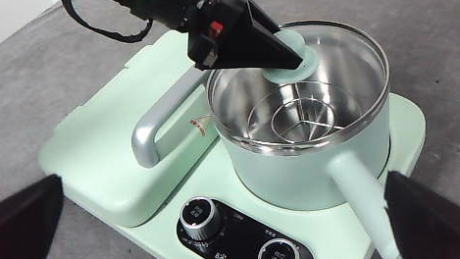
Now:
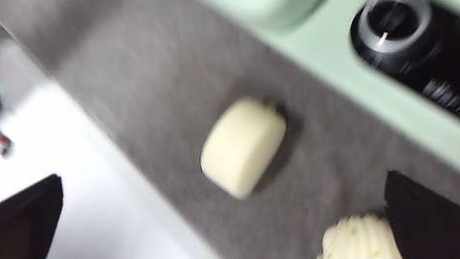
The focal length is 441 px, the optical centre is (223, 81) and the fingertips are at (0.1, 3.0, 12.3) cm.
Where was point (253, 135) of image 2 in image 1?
out of view
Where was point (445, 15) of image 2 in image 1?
[228, 211]
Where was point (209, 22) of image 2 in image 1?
[88, 232]
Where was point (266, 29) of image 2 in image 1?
[126, 228]
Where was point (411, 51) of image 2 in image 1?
[206, 231]
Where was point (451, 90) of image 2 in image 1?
[228, 257]
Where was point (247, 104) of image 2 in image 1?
out of view
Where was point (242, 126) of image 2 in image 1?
out of view
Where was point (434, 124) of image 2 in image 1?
out of view
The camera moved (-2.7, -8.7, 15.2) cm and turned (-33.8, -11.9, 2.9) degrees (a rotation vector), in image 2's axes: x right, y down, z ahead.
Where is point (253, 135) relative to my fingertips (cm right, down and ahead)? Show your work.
In image 1: out of view, so can't triangulate
Depth ≈ 28.6 cm
Right of the camera = (x − centre x) × depth / focal length = (253 − 223) × 28.6 / 441 = 1.9 cm
Down from the camera = (y − centre y) × depth / focal length = (135 − 81) × 28.6 / 441 = 3.5 cm
Offset = (right, down, depth) − fingertips = (1.9, 3.5, 28.6) − (0.1, 3.0, 12.3) = (1.8, 0.5, 16.3) cm
Between the fingers? no
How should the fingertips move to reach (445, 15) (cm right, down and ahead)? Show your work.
In image 1: (228, 211)
Lens distortion: small
With the camera's turn undone = (228, 211) rotated by (33.8, 11.9, -2.9) degrees = (324, -61)
Disparity in x = 324 − 445 = -121 px
Pixels from centre = 324 − 223 = 101 px
Depth = (focal length × move right − pixels from centre × move ahead) / disparity = (441 × (-2.7) − 101 × 15.2) / (-121) = (-1190.7 − 1535.2) / (-121) = -2725.9 / (-121) = 22.5 cm
Right of the camera = (x − centre x) × depth / focal length = (445 − 223) × 22.5 / 441 = 11.3 cm
Down from the camera = (y − centre y) × depth / focal length = (15 − 81) × 22.5 / 441 = -3.4 cm
Offset = (right, down, depth) − fingertips = (11.3, -3.4, 22.5) − (0.1, 3.0, 12.3) = (11.2, -6.4, 10.2) cm
Between the fingers? no
